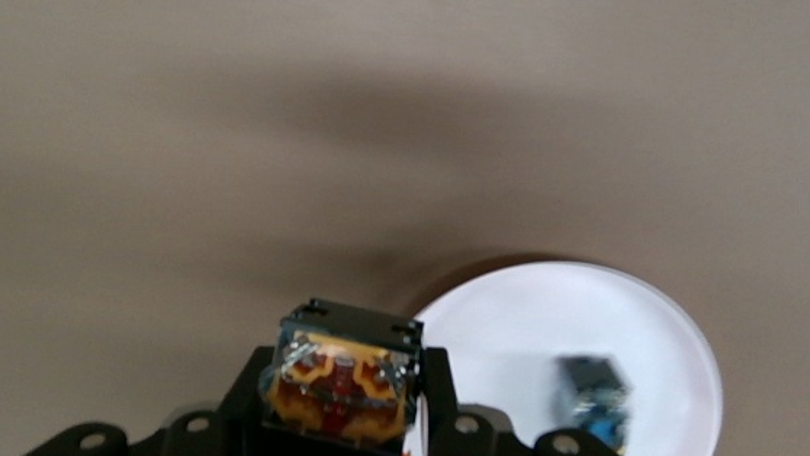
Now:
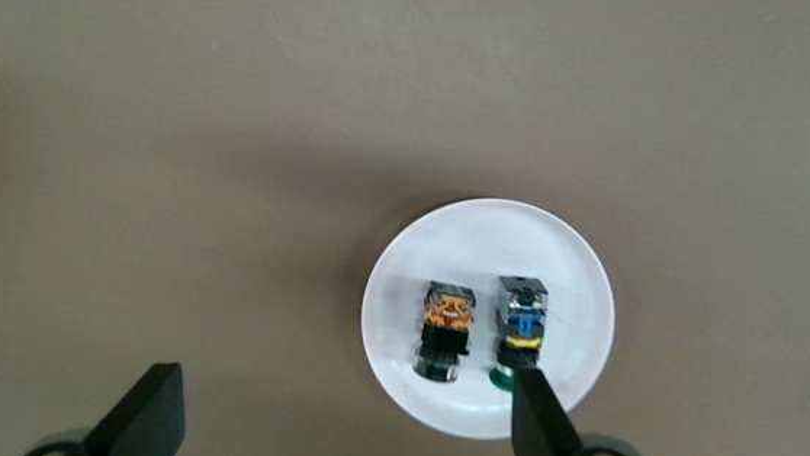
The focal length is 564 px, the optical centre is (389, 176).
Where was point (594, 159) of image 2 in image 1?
[686, 191]
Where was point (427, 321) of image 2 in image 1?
hidden
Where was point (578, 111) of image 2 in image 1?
[662, 126]
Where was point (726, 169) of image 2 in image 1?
out of view
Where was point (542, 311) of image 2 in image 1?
[624, 411]
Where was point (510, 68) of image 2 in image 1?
[562, 72]
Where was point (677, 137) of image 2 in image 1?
[806, 153]
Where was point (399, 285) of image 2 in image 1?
hidden
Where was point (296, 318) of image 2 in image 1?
hidden
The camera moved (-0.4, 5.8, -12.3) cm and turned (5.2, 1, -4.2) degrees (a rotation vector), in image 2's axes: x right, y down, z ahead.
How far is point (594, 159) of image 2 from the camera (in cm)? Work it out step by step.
Same point in image 1: (686, 191)
Lens distortion: small
Without the rotation = (686, 191) rotated by (-5.2, -1, 4.2) degrees = (672, 263)
Parallax in y = 263 − 159 = 104 px
Pixels from centre = 263 − 176 = 87 px
Depth = (focal length × move down − pixels from centre × move ahead) ÷ parallax = (564 × 5.8 − 87 × (-12.3)) ÷ 104 = (3271.2 − (-1070.1)) ÷ 104 = 4341.3 ÷ 104 = 41.7 cm
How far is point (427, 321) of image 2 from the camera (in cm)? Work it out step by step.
Same point in image 1: hidden, so can't triangulate
Estimated depth ≈ 40.0 cm
